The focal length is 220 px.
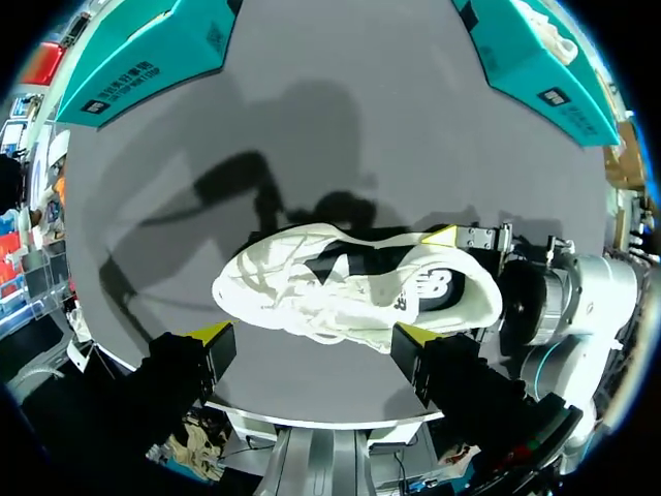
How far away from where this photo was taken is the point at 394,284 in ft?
0.529

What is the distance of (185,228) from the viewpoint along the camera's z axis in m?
0.261

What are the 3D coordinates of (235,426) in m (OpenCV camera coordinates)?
(-0.392, 0.805, 0.678)

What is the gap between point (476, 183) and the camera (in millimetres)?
226

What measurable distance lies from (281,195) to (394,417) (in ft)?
1.489

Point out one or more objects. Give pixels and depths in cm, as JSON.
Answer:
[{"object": "shoe", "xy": [351, 290], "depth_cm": 17.1}]

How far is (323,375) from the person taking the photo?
0.299 metres

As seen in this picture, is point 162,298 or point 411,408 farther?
point 411,408

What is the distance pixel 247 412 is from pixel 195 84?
60.5 cm

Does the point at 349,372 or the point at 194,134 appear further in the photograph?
the point at 349,372

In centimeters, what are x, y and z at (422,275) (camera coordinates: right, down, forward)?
(10.3, 2.9, 20.9)

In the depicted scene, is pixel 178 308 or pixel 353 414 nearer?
pixel 178 308

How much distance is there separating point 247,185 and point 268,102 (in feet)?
0.358

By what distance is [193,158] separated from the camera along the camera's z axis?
0.241 m

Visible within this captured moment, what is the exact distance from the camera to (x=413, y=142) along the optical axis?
0.223 meters

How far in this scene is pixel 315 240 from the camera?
8.42 inches

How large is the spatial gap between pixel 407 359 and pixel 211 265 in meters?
0.267

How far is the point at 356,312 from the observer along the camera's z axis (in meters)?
0.168
